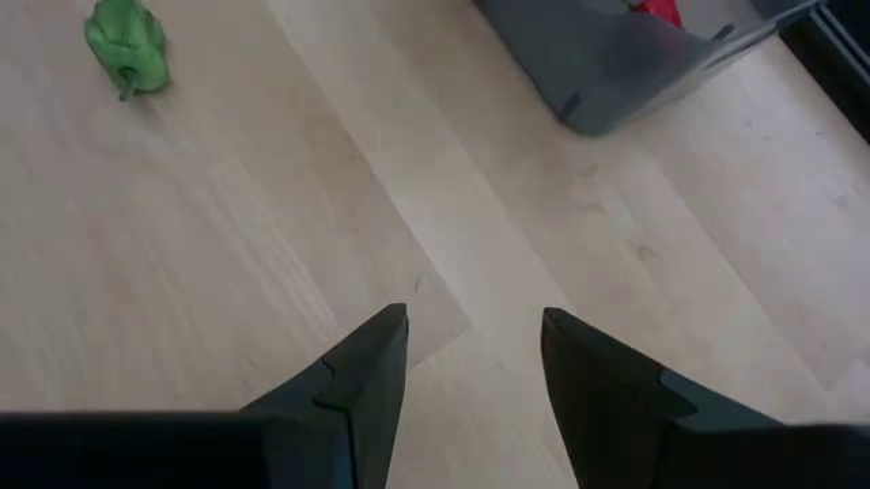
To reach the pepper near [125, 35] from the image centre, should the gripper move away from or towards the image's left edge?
towards
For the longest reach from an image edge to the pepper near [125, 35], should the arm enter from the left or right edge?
right
